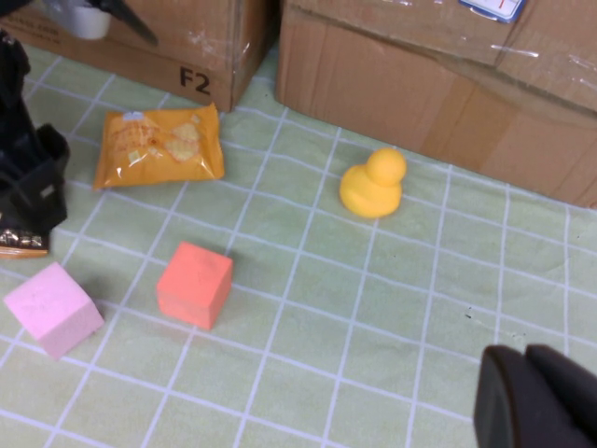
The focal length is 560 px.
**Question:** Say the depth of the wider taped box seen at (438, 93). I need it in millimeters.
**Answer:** 414 millimeters

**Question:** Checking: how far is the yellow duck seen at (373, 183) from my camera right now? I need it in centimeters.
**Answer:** 41.0 centimeters

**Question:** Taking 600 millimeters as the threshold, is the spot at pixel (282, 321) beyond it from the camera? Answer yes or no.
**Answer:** no

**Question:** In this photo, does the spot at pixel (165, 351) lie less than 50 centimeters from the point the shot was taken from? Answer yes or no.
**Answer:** yes

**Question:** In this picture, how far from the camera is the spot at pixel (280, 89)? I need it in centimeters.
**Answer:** 46.6 centimeters

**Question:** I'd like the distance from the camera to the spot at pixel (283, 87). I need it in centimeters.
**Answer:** 46.2 centimeters

